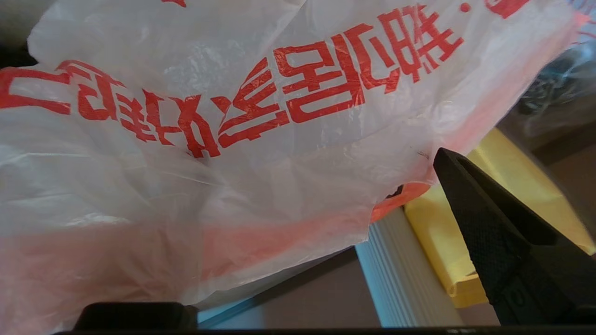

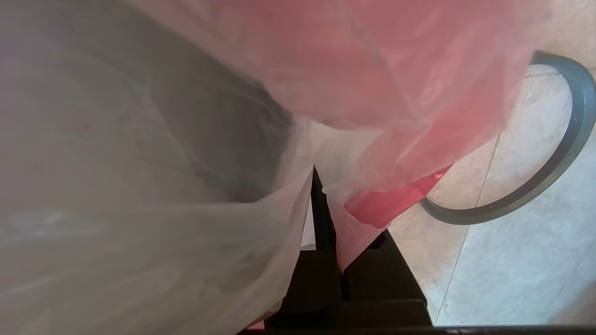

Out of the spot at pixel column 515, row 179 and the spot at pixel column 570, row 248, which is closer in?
spot at pixel column 515, row 179
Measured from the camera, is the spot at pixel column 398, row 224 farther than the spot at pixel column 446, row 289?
No.
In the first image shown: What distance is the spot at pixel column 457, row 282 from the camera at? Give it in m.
0.53
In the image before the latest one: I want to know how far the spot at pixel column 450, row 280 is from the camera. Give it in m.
0.54
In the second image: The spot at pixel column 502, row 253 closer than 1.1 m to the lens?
Yes.
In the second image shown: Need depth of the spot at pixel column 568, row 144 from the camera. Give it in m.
0.45
